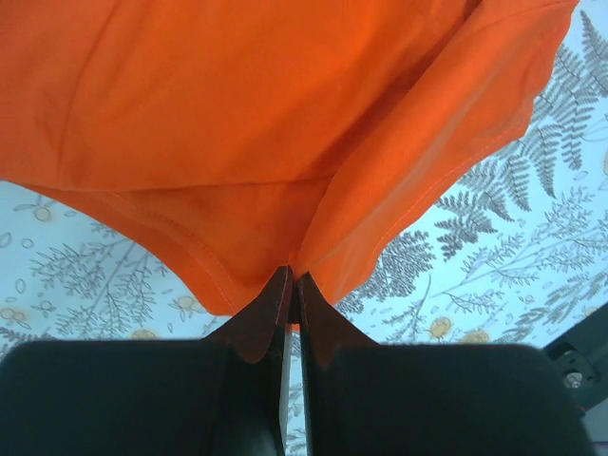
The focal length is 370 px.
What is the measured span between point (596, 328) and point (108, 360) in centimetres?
40.6

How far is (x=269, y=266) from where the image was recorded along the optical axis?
0.232m

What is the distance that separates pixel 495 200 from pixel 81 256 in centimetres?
26.3

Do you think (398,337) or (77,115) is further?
(398,337)

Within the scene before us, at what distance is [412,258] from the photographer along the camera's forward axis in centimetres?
25.6

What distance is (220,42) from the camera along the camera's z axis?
169mm

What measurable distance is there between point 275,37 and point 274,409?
16.4 cm

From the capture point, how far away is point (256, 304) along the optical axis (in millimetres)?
103

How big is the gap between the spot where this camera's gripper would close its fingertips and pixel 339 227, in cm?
3.4

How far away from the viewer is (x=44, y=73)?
0.164m

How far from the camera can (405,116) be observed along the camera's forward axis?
17.4 centimetres

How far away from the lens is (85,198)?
0.632ft

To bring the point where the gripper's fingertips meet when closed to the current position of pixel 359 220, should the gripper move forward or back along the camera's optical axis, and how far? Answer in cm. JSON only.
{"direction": "forward", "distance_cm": 2.7}

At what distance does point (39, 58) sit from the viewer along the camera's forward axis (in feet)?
0.528

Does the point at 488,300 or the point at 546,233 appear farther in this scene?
the point at 488,300

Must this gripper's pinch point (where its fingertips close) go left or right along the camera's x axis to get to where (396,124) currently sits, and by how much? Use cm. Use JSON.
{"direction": "right", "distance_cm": 4.8}

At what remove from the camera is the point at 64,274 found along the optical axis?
0.225m

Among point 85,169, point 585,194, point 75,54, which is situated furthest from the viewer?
point 585,194

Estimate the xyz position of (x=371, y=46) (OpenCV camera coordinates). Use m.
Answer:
(0.037, -0.092, 0.184)

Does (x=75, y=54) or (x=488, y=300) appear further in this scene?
(x=488, y=300)

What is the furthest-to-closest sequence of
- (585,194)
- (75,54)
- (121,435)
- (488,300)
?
(488,300), (585,194), (75,54), (121,435)

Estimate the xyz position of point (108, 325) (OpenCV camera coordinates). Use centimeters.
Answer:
(-12.6, 6.3, 24.8)

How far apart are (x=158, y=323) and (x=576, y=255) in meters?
0.308

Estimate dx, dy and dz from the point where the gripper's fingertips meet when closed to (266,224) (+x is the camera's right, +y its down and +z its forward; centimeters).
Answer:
(-1.6, -2.2, 7.1)

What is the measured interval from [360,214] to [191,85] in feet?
0.330

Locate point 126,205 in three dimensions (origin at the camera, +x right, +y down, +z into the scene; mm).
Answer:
(-90, -14, 196)

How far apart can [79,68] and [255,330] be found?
15.3cm
